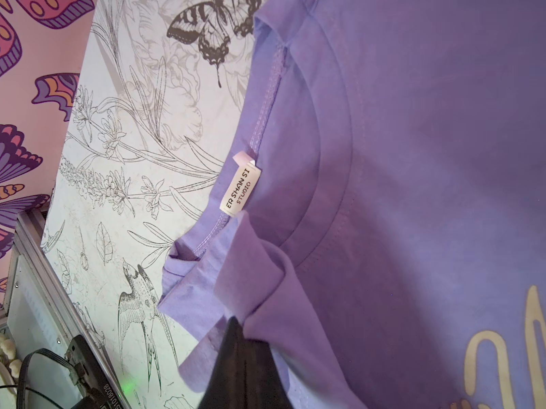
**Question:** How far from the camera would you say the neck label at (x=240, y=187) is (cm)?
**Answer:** Looks like 16.4 cm.

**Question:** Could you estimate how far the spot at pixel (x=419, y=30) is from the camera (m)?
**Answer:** Estimated at 0.117 m.

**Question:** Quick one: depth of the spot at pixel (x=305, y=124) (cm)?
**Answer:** That's 14.3 cm.

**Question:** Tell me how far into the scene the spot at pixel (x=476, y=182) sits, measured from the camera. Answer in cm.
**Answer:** Roughly 11.9 cm.

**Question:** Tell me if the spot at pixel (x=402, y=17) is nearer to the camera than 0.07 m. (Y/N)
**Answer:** N

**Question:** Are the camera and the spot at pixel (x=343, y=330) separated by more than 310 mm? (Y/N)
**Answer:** N

